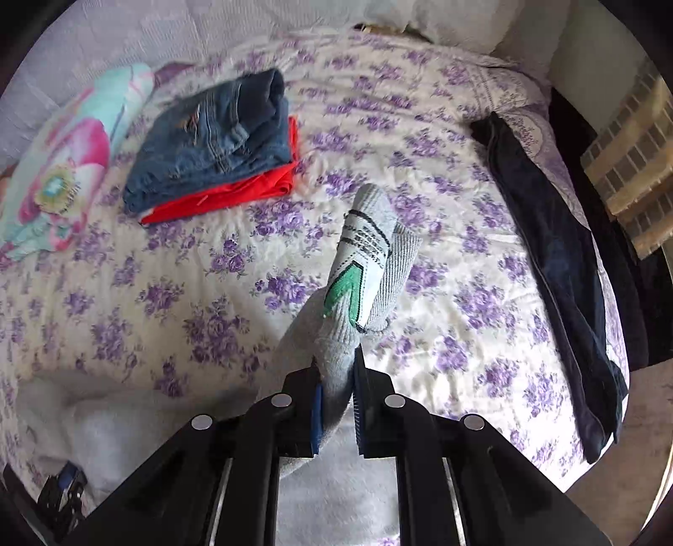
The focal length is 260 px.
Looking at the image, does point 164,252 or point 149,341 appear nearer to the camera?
point 149,341

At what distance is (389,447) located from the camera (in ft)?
0.197

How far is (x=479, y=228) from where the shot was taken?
0.328 metres

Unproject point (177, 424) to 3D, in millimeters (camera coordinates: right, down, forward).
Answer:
(-168, 145, 203)

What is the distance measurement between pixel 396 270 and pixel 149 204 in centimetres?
31.7

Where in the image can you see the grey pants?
(370, 261)

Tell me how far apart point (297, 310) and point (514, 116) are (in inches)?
24.76

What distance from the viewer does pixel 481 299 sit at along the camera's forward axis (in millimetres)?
291

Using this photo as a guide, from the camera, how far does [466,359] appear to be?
26.5cm

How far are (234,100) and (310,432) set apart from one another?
12.85 inches

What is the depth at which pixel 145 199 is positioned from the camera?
253 mm

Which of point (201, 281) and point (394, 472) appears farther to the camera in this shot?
point (201, 281)

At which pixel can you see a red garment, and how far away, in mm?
(222,197), 285 mm

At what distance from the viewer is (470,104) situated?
15.34 inches

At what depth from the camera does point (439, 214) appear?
1.073 feet

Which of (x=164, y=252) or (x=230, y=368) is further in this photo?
(x=164, y=252)

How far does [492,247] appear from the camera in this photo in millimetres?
320

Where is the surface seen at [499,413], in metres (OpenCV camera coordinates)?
(0.194, 0.154, 0.240)

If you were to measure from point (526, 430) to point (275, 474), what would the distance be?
34.9 cm
